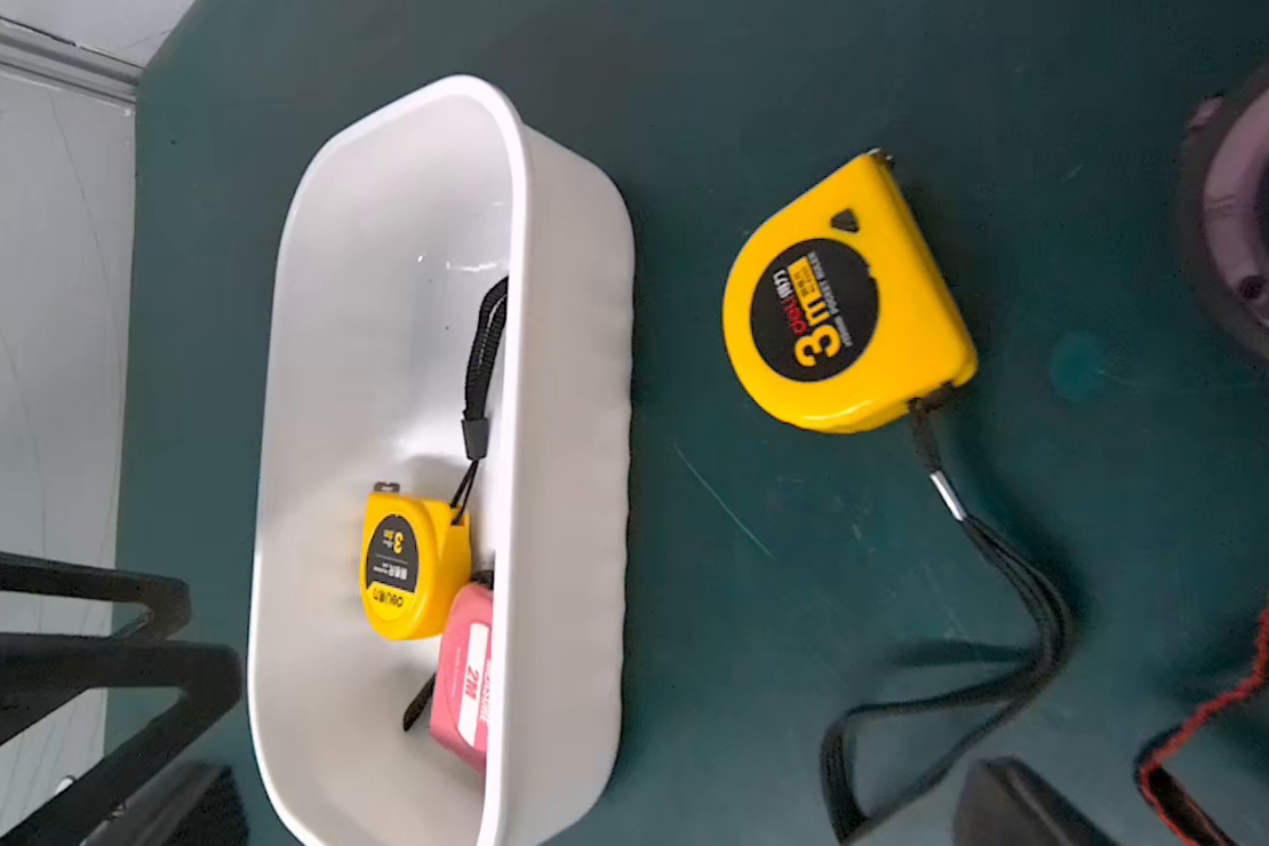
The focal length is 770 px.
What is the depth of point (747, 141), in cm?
25.2
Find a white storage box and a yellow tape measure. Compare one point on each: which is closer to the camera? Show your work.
White storage box: pixel (446, 200), depth ≈ 34.9 cm
Yellow tape measure: pixel (843, 319), depth ≈ 19.5 cm
Compare the depths: 19.5 < 34.9
Answer: yellow tape measure
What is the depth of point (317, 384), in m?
0.34
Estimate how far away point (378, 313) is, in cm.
35.7
